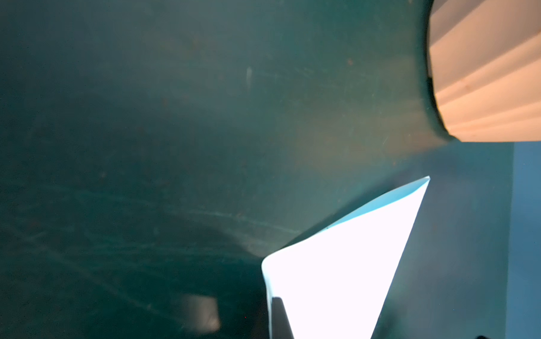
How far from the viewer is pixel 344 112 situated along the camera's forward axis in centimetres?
12.6

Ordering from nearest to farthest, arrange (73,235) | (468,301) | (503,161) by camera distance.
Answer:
1. (73,235)
2. (468,301)
3. (503,161)

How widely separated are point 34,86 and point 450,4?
0.239 meters

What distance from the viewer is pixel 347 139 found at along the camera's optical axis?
12.7 centimetres

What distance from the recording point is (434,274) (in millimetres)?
190

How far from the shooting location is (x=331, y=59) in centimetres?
12.1

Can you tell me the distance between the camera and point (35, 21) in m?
0.060

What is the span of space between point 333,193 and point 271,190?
0.044 meters

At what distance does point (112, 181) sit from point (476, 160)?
36.2cm

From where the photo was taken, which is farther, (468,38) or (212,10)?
(468,38)

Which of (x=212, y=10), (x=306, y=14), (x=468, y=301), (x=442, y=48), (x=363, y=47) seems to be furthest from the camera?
(x=468, y=301)

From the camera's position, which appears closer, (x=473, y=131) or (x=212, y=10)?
(x=212, y=10)

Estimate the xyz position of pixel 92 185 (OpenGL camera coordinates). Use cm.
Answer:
(-5.7, -0.5, -6.5)

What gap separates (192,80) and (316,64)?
0.069 metres

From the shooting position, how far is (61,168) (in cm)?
6.1

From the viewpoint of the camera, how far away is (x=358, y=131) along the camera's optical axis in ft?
0.436

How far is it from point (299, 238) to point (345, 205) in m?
0.040

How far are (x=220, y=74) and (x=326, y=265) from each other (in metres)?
0.109

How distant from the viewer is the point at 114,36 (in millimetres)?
69

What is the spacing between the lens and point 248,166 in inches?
3.64

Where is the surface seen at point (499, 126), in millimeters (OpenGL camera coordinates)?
(181, 32, -158)

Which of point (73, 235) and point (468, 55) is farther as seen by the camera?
point (468, 55)

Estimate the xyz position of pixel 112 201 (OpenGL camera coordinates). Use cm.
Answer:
(-5.3, -1.0, -6.7)
